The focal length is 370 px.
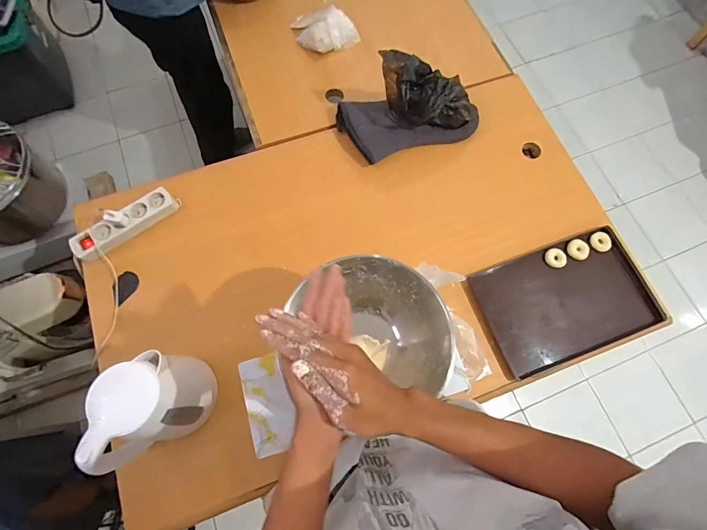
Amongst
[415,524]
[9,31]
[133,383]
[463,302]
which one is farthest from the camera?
[9,31]

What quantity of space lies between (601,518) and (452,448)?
0.480 feet

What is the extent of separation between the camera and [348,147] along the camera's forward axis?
3.084ft

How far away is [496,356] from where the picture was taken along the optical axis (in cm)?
79.2

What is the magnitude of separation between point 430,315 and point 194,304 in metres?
0.52

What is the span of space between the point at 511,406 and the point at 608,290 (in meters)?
0.77

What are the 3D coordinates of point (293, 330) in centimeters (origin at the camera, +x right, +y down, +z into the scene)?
(-6.2, 6.7, 38.6)

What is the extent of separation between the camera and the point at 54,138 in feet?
5.44

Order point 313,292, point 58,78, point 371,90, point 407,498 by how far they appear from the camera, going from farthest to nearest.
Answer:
point 58,78 > point 371,90 > point 313,292 > point 407,498

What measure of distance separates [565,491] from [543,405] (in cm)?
124.2

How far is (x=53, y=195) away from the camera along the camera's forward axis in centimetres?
133.8

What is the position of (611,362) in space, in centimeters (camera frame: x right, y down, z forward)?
(100.4, 38.1, 145.1)

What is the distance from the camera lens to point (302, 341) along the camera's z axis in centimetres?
38.1

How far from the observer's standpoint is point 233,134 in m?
1.42

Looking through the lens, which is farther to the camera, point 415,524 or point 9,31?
point 9,31

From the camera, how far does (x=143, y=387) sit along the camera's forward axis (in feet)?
1.87

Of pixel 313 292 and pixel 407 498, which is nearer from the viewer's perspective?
pixel 407 498

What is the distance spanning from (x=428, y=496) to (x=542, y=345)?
1.953ft

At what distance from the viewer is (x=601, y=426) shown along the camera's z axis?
4.618ft

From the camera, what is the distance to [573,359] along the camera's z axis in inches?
33.54

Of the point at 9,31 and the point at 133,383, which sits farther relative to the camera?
the point at 9,31

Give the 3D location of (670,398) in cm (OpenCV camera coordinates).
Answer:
(122.5, 51.6, 143.9)

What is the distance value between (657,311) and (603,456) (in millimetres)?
609
